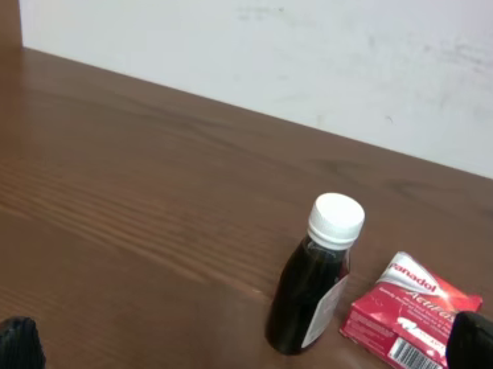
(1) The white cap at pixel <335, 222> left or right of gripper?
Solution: right
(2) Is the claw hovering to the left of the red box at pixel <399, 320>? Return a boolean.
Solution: true
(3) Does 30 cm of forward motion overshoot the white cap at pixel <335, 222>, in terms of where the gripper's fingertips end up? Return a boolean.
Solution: true
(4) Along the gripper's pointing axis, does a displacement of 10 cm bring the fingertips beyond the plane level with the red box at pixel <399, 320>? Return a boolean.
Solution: false
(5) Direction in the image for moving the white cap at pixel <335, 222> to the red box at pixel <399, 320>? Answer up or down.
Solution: down
